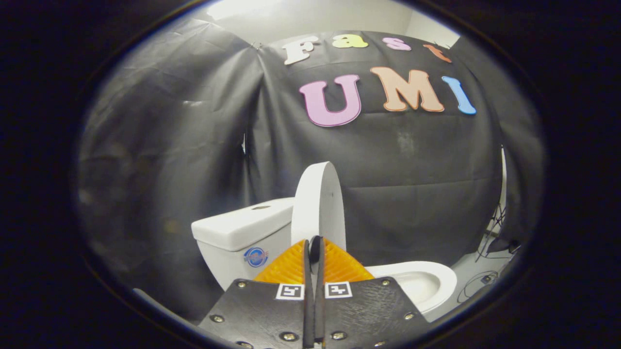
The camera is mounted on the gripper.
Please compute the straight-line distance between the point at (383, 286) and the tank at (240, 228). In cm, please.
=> ~21.5 centimetres
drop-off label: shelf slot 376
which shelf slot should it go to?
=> it should go to shelf slot 376.
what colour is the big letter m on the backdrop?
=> the big m is orange.
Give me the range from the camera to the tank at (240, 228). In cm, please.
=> ~21.5 centimetres
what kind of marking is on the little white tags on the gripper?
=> they have black and white square patterns, like fiducial markers.
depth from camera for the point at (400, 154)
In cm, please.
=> ~61.7 centimetres
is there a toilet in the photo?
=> yes, there's a white toilet behind the gripper.
